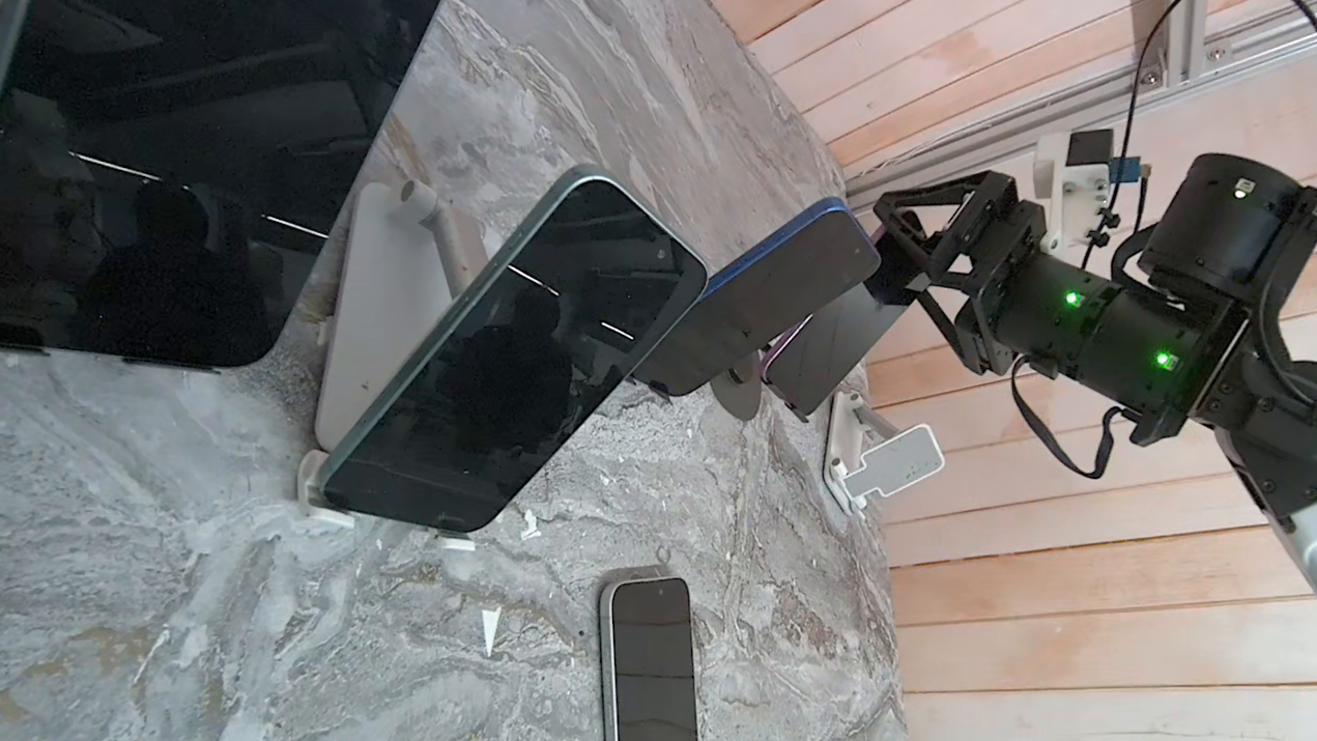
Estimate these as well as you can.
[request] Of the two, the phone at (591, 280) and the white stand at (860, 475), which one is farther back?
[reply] The white stand.
